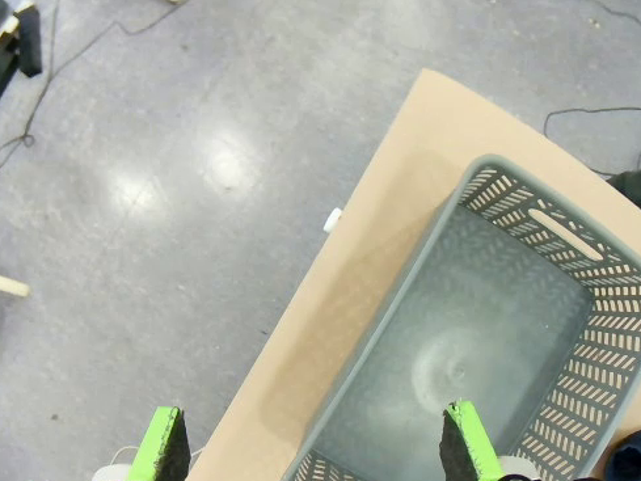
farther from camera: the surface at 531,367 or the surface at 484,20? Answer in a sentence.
For the surface at 531,367 versus the surface at 484,20, the deeper object is the surface at 484,20.
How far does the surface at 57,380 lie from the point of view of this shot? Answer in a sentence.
Looking through the camera, the surface at 57,380 is about 1.27 m away.
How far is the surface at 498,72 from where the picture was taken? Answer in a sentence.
The z-distance from the camera to the surface at 498,72 is 1.35 m.
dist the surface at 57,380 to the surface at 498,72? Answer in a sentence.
The estimated distance from the surface at 498,72 to the surface at 57,380 is 1.67 m.
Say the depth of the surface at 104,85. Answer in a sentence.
The surface at 104,85 is at a depth of 1.35 m.
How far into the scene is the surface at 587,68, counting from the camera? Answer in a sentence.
In this image, the depth of the surface at 587,68 is roughly 1.36 m.
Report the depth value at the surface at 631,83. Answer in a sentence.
Measured from the camera, the surface at 631,83 is 1.36 m away.
